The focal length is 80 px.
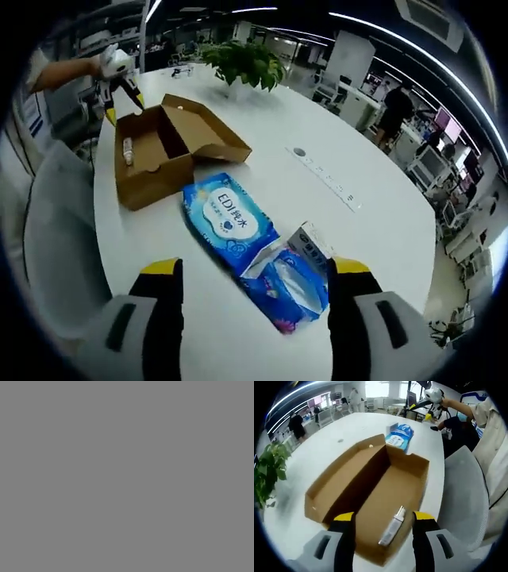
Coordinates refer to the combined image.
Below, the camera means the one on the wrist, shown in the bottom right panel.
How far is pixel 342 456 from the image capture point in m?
0.303

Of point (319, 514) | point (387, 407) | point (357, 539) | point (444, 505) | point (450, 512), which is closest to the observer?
point (319, 514)

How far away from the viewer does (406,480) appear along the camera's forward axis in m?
0.289

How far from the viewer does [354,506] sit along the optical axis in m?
0.223

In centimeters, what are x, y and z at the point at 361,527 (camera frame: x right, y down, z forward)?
(-6.4, 14.3, 19.6)

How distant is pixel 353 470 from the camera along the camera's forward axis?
21.8 centimetres

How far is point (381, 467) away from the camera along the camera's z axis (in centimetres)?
29.5

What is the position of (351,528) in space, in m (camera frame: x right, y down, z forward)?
(-0.036, 0.058, 0.075)

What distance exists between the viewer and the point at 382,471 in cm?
30.2

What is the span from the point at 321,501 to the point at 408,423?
0.805 meters

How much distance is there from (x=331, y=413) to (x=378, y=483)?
112.28 inches

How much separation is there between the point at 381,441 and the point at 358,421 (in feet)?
1.988

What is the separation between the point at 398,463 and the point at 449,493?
10.08 inches

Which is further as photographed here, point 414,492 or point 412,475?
point 412,475

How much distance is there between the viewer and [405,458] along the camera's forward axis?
0.867 feet

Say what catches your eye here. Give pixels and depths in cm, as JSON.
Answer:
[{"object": "shoe box", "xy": [373, 488], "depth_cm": 26.7}, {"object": "small tube", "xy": [392, 526], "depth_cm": 17.7}]

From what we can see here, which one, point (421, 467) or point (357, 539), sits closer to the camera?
point (357, 539)

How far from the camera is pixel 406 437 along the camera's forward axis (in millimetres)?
397
